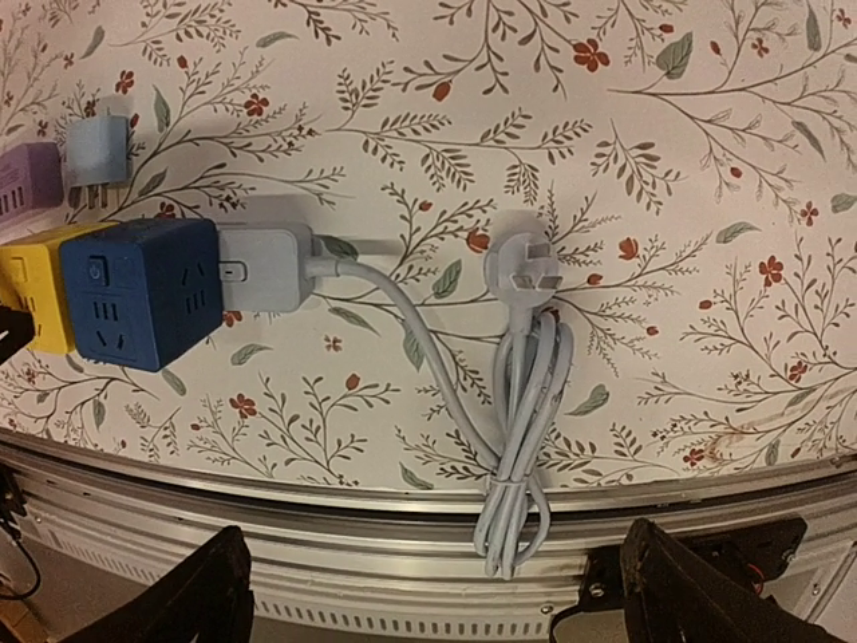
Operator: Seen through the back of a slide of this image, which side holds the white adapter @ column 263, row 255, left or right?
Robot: right
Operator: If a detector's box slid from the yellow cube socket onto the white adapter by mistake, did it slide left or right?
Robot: right
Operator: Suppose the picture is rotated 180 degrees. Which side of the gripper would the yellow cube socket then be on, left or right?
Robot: right
